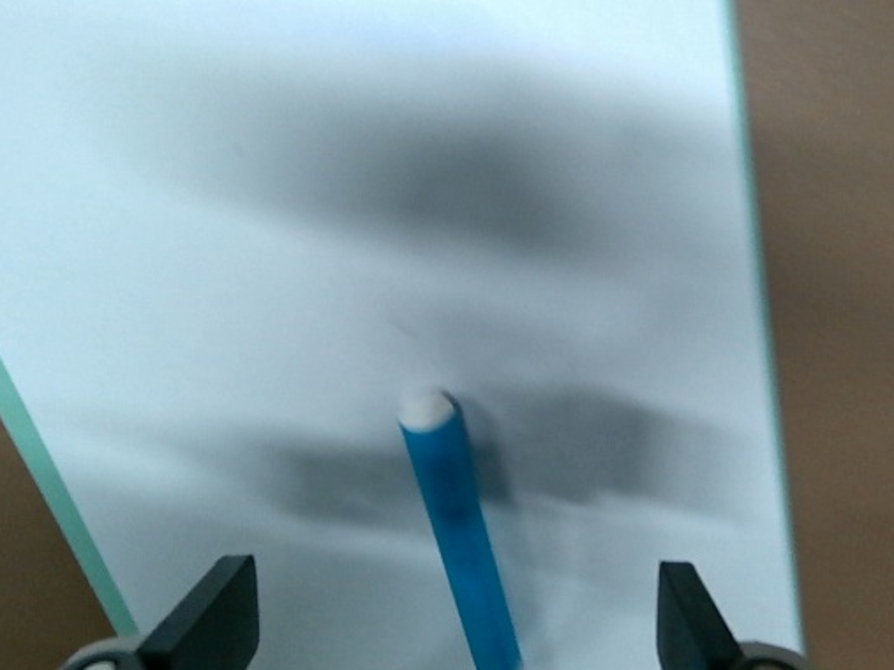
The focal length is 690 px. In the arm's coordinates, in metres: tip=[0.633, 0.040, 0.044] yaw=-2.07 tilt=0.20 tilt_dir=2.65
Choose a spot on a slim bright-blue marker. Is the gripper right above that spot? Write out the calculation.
Slim bright-blue marker: at (431, 422)
Where the gripper would land: (469, 499)
Gap right in the image ≈ -0.010 m
Gap up in the image ≈ 0.025 m
Image right, in the arm's axes = (cos(yaw), sin(yaw)) = (cos(-2.07), sin(-2.07)) = (-0.479, -0.878)
Image up, in the arm's axes = (-sin(yaw), cos(yaw)) = (0.878, -0.479)
Move = gap right × image right + gap up × image up = -0.010 × (-0.479, -0.878) + 0.025 × (0.878, -0.479) = (0.027, -0.003) m
New position = tip + move = (0.633, 0.040) + (0.027, -0.003) = (0.660, 0.037) m
Length of the move = √(0.027² + (-0.003)²) = 0.027 m
Lined up (within 0.02 m)? 0.027 ≥ 0.02, so no
